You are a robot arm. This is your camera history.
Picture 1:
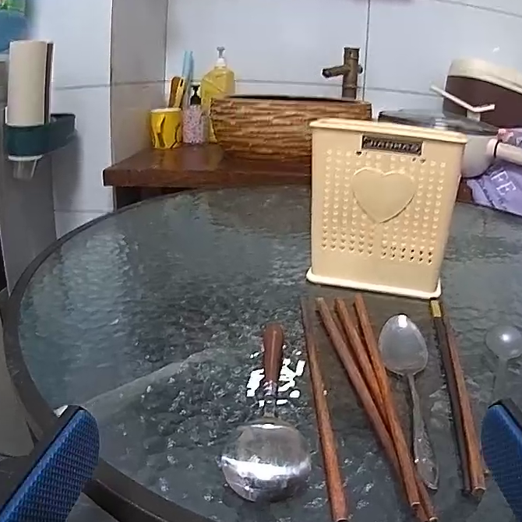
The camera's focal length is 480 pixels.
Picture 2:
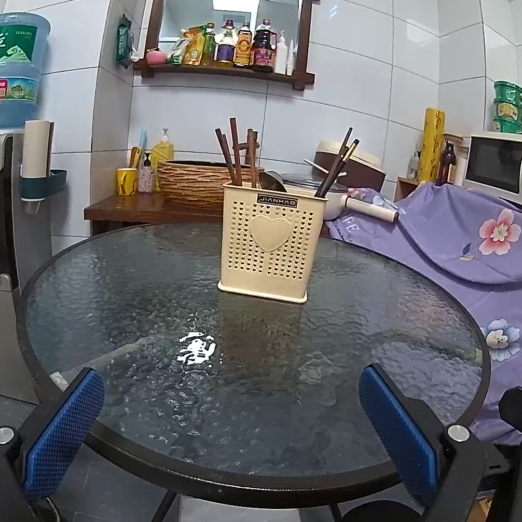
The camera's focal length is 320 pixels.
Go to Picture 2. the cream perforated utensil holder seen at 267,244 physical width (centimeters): 13.0
